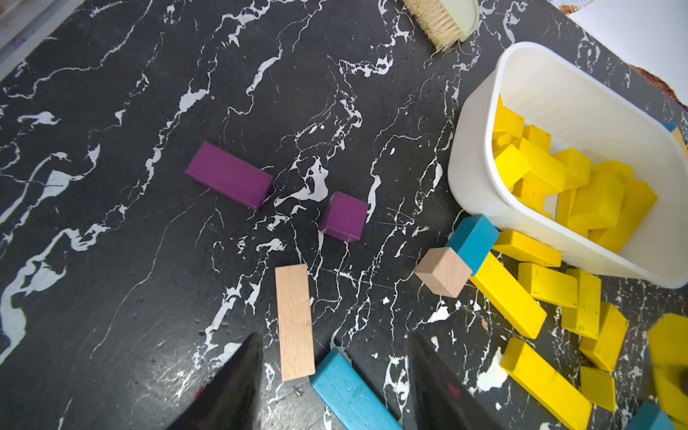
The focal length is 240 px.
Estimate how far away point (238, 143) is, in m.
0.208
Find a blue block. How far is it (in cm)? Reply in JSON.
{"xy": [474, 238], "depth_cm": 21.7}
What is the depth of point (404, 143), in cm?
24.9
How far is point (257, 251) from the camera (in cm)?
19.5
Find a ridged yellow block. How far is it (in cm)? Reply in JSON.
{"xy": [600, 350], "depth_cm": 24.1}
